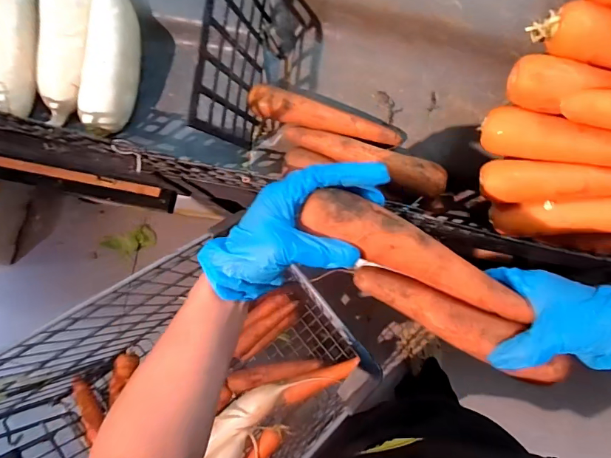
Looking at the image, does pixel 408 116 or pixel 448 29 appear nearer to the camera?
pixel 448 29

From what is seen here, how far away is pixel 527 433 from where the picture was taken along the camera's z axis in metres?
1.291

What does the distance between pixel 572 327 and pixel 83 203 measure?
1485 millimetres

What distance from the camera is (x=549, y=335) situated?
29.4 cm

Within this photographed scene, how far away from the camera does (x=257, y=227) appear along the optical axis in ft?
1.086

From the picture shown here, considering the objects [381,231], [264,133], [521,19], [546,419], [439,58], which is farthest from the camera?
[546,419]

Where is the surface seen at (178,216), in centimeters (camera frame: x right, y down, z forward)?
(-40.9, -4.0, 140.5)

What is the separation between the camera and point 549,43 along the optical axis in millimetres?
391

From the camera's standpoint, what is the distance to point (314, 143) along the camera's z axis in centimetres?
50.3

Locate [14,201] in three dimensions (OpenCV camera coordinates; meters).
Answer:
(-0.865, -0.084, 1.344)

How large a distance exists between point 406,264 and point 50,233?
1451mm

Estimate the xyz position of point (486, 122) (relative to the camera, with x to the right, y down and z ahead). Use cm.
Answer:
(19.7, -11.6, 42.6)

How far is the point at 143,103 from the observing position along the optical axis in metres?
0.615

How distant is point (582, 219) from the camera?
415mm

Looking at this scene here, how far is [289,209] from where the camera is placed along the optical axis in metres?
0.331

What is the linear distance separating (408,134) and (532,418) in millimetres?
1247

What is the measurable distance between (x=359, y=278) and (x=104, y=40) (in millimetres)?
468

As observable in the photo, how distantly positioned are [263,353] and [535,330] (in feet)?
2.345

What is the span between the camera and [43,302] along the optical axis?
154.3 centimetres

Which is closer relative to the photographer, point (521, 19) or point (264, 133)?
point (521, 19)

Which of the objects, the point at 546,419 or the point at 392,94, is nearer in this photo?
the point at 392,94

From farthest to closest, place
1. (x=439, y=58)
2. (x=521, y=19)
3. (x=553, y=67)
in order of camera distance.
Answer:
(x=439, y=58) > (x=521, y=19) > (x=553, y=67)

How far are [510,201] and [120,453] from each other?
16.54 inches
